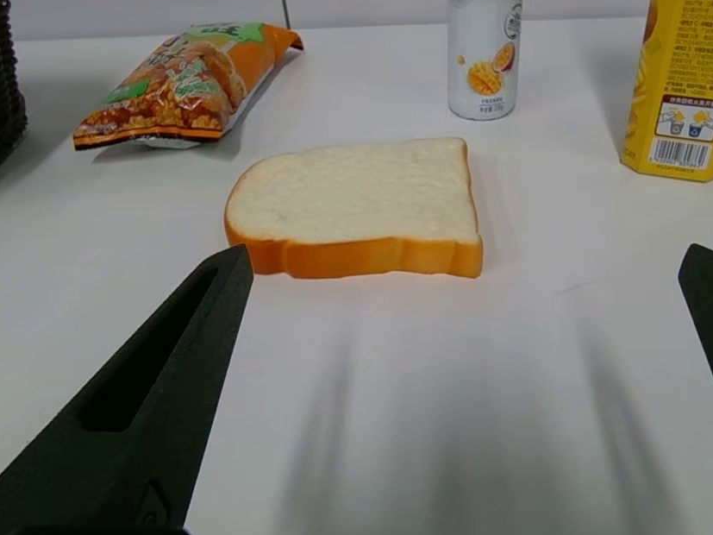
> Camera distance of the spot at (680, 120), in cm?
Roughly 29.7 cm.
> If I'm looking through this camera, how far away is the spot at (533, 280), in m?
About 0.267 m from the camera.
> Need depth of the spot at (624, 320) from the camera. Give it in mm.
Somewhere near 239 mm.
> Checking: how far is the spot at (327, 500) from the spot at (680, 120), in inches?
10.7 in or so.
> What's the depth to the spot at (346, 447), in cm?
21.1 cm from the camera.
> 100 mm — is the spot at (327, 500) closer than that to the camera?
No.
